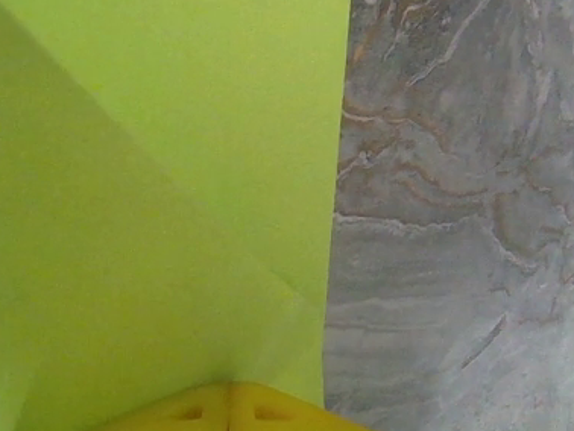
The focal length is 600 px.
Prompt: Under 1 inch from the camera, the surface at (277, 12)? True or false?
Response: false

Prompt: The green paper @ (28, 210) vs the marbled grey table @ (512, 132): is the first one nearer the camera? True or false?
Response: true

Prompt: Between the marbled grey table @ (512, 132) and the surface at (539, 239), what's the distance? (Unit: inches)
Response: About 2.0 inches, straight-line.

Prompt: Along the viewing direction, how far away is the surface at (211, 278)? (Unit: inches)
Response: The camera is 3.2 inches from the surface at (211, 278).

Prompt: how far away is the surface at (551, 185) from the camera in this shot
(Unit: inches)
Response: 6.8 inches.

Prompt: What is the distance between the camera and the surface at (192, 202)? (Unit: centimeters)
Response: Maybe 7.4 centimeters.

